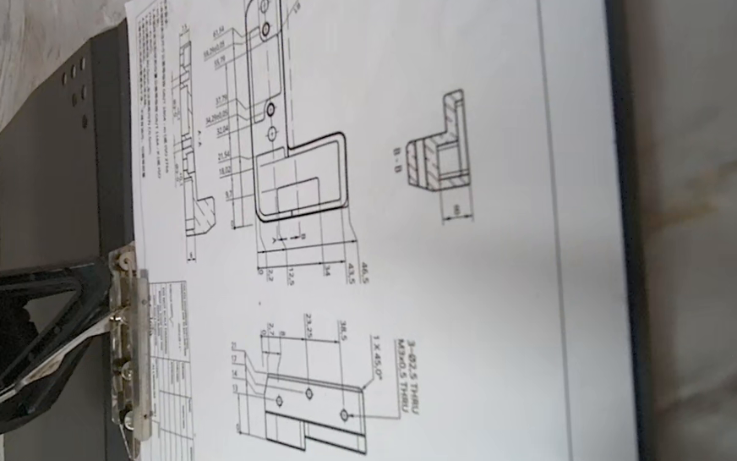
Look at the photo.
the point at (x=291, y=430)–the metal clip @ (x=133, y=366) distance	11.0 cm
the metal clip @ (x=133, y=366) distance from viewpoint	25.0 cm
depth of the point at (x=127, y=128)	26.5 cm
estimated 3D distance, the point at (x=245, y=365) to the point at (x=656, y=282)	13.3 cm
the point at (x=291, y=430) camera distance	17.9 cm
depth of the point at (x=245, y=365)	19.6 cm
the point at (x=594, y=255) → the point at (x=275, y=241) length	10.1 cm
measured depth of the point at (x=656, y=282)	11.2 cm
